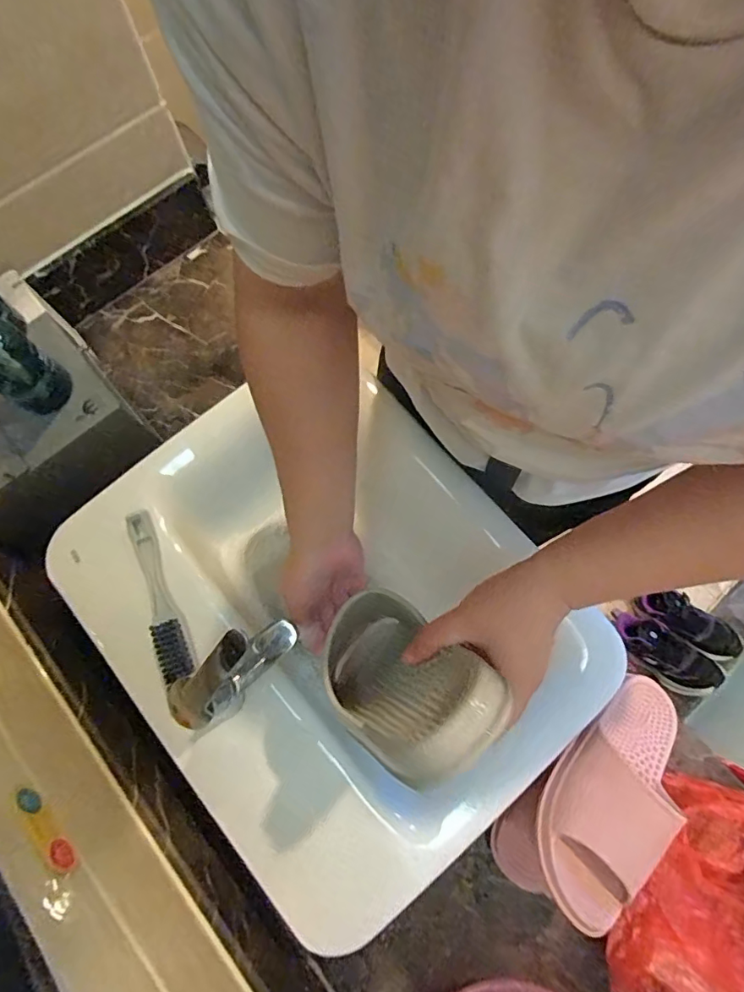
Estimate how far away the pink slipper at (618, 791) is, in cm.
50.5
